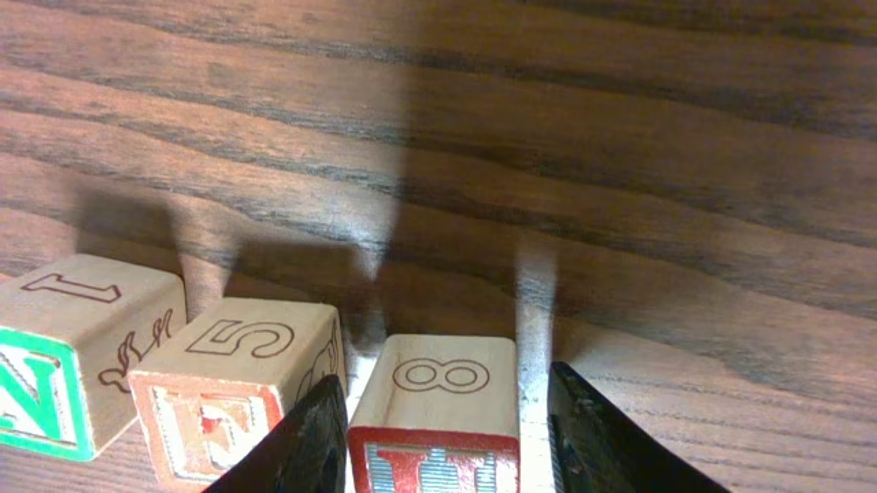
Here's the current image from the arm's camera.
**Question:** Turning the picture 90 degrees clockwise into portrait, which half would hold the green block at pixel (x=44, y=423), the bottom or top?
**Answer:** top

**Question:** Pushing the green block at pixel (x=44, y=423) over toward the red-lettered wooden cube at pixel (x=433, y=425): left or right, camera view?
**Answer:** right

